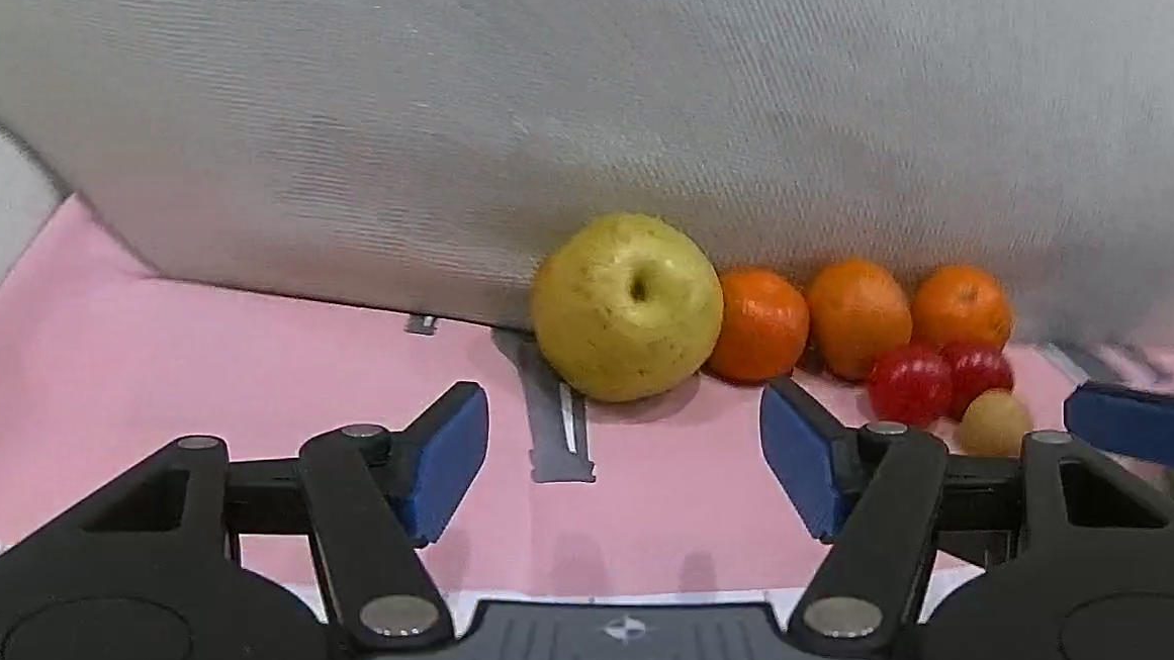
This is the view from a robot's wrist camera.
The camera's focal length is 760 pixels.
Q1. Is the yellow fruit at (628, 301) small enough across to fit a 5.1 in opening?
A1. Yes

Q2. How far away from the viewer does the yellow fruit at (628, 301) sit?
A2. Approximately 22.3 cm

